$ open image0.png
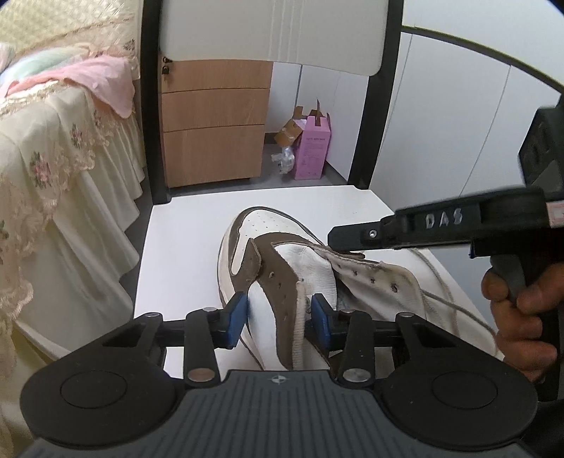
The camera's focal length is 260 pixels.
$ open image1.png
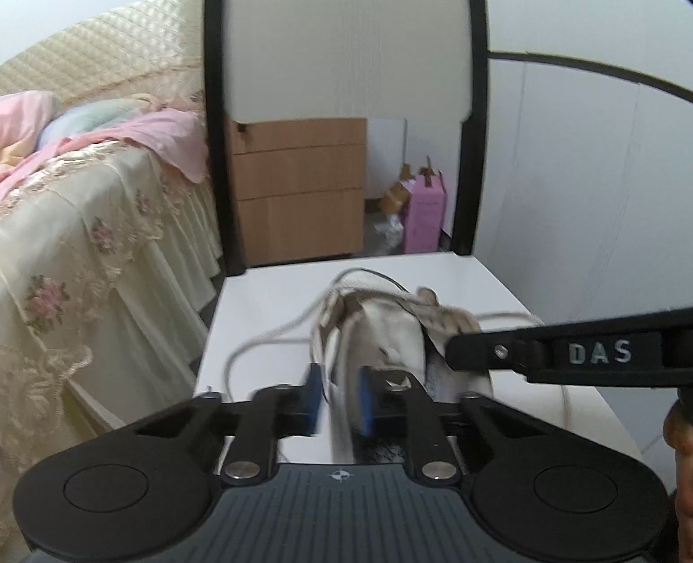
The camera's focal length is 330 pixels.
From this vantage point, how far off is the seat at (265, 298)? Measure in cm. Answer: 36.9 cm
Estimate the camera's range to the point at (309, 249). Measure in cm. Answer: 110.5 cm
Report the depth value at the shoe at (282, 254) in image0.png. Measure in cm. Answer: 15.7 cm
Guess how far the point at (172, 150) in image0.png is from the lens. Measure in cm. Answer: 86.5 cm
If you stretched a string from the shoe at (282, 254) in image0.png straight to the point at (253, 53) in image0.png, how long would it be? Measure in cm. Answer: 25.2 cm
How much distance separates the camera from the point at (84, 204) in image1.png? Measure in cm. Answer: 31.3 cm
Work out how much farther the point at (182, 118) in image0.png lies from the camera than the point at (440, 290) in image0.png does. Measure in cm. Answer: 53.3 cm
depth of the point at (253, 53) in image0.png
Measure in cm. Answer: 25.9 cm
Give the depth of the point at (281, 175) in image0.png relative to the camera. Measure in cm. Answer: 118.5 cm
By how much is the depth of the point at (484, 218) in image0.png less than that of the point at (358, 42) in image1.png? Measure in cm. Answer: 21.8 cm
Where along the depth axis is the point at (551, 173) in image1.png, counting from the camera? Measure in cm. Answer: 64.9 cm
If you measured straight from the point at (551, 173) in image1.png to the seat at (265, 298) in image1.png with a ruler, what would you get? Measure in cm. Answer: 69.2 cm
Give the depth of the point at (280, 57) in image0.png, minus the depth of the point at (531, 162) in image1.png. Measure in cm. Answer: -43.7 cm
